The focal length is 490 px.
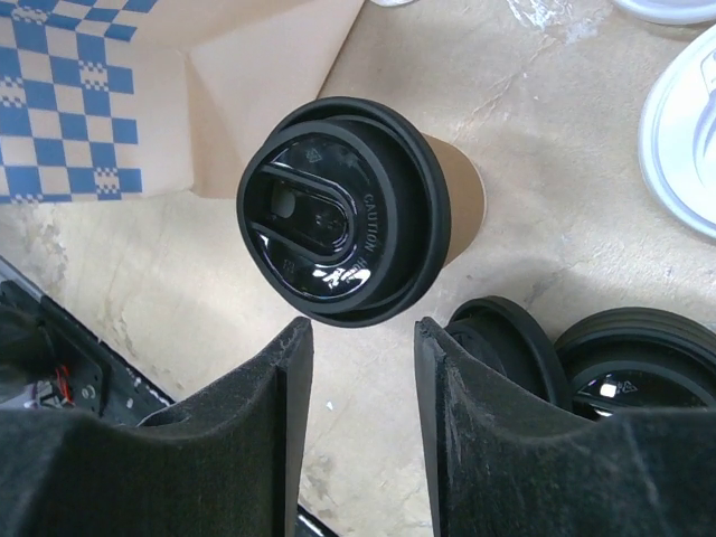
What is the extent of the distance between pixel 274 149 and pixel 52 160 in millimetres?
99

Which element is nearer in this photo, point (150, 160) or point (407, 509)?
point (150, 160)

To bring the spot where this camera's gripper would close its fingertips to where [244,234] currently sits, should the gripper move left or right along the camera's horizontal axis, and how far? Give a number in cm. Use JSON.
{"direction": "left", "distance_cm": 4.6}

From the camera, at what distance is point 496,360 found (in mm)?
203

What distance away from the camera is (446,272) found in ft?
0.88

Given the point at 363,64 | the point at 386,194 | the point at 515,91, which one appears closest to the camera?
the point at 386,194

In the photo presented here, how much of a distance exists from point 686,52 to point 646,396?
0.439 ft

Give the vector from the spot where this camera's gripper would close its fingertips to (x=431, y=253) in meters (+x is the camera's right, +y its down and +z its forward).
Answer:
(0.024, -0.023, 0.019)

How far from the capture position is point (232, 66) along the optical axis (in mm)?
255

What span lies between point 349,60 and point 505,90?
92mm

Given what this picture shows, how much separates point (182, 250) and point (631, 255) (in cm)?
31.3

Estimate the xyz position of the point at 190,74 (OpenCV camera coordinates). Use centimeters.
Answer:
(-8.3, -9.6, 24.3)

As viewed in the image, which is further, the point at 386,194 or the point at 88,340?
the point at 88,340

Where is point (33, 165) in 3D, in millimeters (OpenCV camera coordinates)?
(-131, -42, 197)

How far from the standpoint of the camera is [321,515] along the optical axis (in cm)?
35.8

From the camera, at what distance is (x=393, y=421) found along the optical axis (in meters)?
0.31

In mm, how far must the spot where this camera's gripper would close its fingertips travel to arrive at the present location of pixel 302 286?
46

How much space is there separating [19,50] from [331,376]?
23.7cm

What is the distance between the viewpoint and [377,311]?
0.18 metres

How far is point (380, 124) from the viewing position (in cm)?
17.0

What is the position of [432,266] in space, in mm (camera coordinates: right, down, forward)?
(26, -1, 170)

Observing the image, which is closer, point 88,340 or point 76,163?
point 76,163

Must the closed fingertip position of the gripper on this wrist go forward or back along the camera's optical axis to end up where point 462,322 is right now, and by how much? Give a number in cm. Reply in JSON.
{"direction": "forward", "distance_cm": 7.8}

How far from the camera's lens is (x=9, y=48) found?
18.8 cm

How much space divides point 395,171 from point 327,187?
0.03 meters

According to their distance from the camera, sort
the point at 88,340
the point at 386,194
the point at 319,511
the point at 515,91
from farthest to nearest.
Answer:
the point at 88,340, the point at 319,511, the point at 515,91, the point at 386,194

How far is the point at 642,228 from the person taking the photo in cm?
21.3
